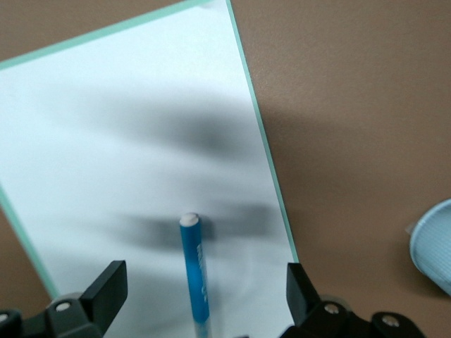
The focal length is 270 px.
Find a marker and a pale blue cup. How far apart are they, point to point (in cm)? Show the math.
Marker: pixel (193, 274), depth ~ 22.5 cm
Pale blue cup: pixel (434, 243), depth ~ 20.9 cm
Gap across the image ~ 19.1 cm
Depth gap = 22.5 - 20.9 = 1.6 cm
Straight-line distance = sqrt(gap across the image**2 + depth gap**2) = sqrt(19.1**2 + 1.6**2) = 19.2 cm
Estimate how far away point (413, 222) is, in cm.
23.2
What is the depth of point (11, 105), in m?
0.202
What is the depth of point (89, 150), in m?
0.211
